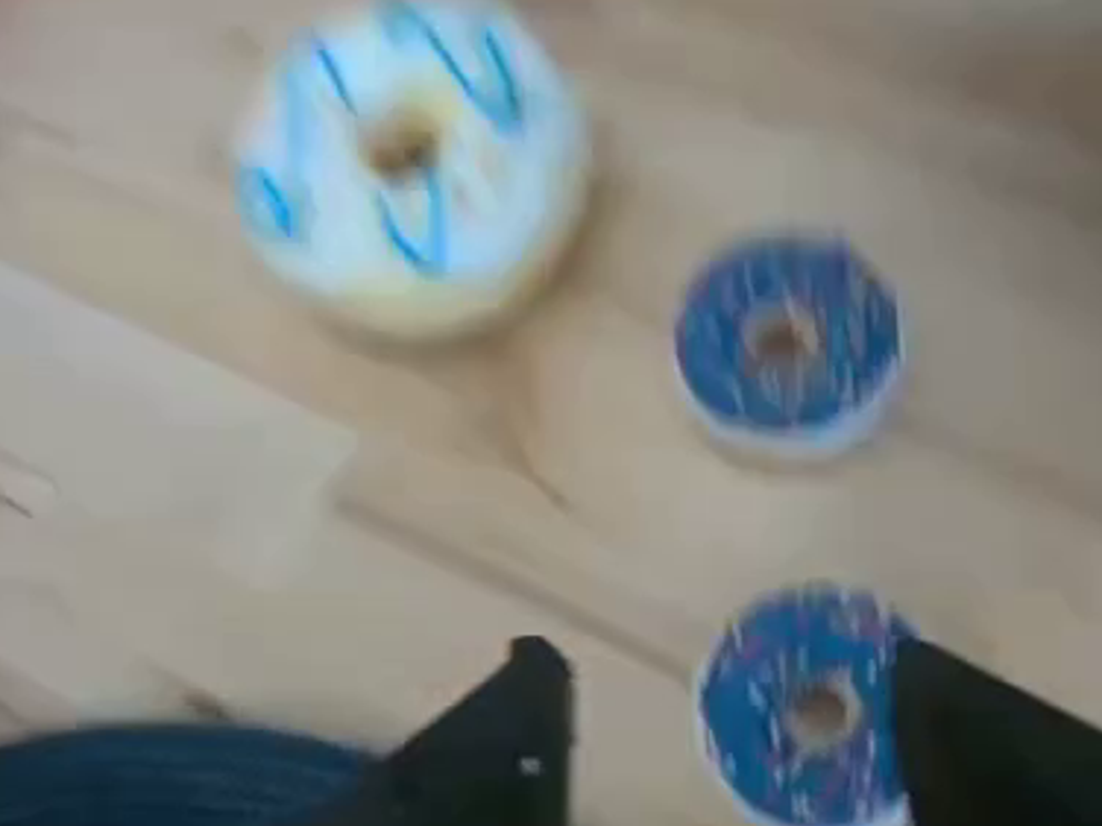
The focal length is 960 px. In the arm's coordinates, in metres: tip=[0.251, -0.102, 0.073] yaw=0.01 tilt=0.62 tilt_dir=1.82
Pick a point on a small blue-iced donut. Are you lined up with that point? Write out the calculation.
Small blue-iced donut: pixel (795, 710)
Going straight down, the gripper lands at: (765, 704)
Gap right in the picture ≈ 0.006 m
Gap up in the picture ≈ -0.001 m
Picture right, in the arm's axes = (cos(yaw), sin(yaw)) = (cos(0.01), sin(0.01)) = (1.000, 0.010)
Picture up, in the arm's axes = (-sin(yaw), cos(yaw)) = (-0.010, 1.000)
Move = gap right × picture right + gap up × picture up = 0.006 × (1.000, 0.010) + (-0.001) × (-0.010, 1.000) = (0.006, -0.001) m
New position = tip + move = (0.251, -0.102) + (0.006, -0.001) = (0.257, -0.103) m
Length of the move = √(0.006² + (-0.001)²) = 0.006 m
Lined up (within 0.02 m)? 0.006 < 0.02, so yes
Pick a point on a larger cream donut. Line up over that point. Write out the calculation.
Larger cream donut: pixel (411, 156)
Going straight down, the gripper lands at: (765, 704)
Gap right in the picture ≈ -0.072 m
Gap up in the picture ≈ 0.117 m
Picture right, in the arm's axes = (cos(yaw), sin(yaw)) = (cos(0.01), sin(0.01)) = (1.000, 0.010)
Picture up, in the arm's axes = (-sin(yaw), cos(yaw)) = (-0.010, 1.000)
Move = gap right × picture right + gap up × picture up = -0.072 × (1.000, 0.010) + 0.117 × (-0.010, 1.000) = (-0.073, 0.116) m
New position = tip + move = (0.251, -0.102) + (-0.073, 0.116) = (0.178, 0.014) m
Length of the move = √((-0.073)² + 0.116²) = 0.137 m
Lined up to begin with (within 0.02 m)? 0.137 ≥ 0.02, so no
